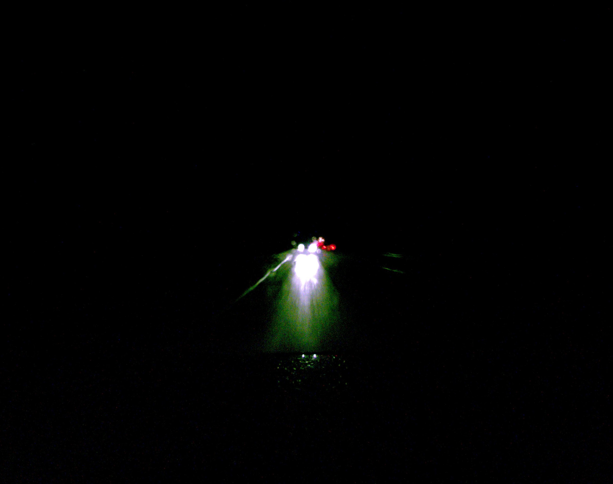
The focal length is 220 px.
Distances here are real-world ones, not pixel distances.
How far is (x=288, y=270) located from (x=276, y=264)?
6.13 feet

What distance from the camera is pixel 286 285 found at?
844cm

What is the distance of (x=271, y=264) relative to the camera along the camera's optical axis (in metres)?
14.7

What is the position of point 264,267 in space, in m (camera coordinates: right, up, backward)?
(-2.48, -1.33, -12.40)

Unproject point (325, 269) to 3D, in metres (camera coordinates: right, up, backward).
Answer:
(1.07, -1.49, -12.80)

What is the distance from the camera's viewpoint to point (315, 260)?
19.3m

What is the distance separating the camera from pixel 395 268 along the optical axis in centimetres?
1362

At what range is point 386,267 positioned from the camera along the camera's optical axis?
1383 cm

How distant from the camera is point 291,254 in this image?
25.9m

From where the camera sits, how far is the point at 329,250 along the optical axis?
34.7 metres

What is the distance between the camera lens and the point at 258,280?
8840 millimetres

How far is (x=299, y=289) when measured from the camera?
7.81m

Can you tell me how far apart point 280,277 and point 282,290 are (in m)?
2.78

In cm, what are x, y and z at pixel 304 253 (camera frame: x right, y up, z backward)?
(-42, -137, -3124)
